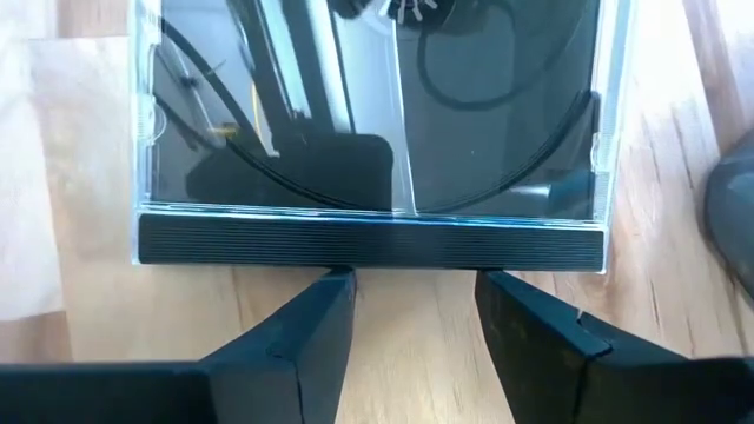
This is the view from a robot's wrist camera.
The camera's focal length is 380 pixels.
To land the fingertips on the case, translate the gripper 1 centimeter to the left, 4 centimeters up and 0 centimeters forward.
